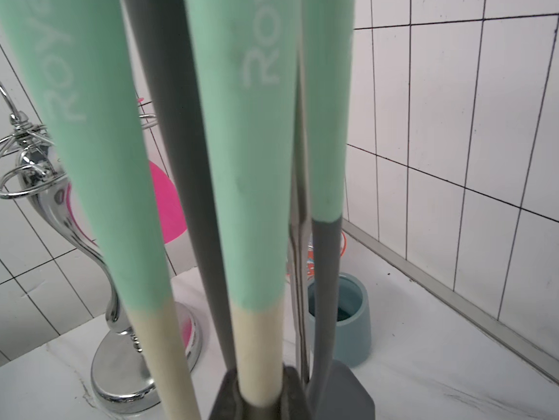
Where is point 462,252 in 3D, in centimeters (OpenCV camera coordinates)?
(22.4, 4.8, 41.7)

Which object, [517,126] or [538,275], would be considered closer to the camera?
[517,126]

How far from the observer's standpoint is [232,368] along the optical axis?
0.090 meters

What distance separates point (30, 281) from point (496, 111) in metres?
0.671

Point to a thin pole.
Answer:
(179,112)

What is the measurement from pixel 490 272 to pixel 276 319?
0.407 m

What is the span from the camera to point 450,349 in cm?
37.7

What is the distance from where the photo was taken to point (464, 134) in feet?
1.170

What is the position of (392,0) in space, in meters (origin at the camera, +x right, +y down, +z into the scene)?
(0.125, -0.218, 0.366)

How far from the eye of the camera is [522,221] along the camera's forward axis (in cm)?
33.9

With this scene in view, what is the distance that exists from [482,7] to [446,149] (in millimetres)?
136

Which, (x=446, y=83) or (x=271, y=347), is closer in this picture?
(x=271, y=347)

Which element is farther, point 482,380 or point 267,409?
point 482,380

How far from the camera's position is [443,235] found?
0.433 metres

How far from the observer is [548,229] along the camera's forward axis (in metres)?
0.321

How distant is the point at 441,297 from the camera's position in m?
0.448

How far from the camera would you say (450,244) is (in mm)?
430

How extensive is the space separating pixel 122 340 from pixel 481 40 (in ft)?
1.733
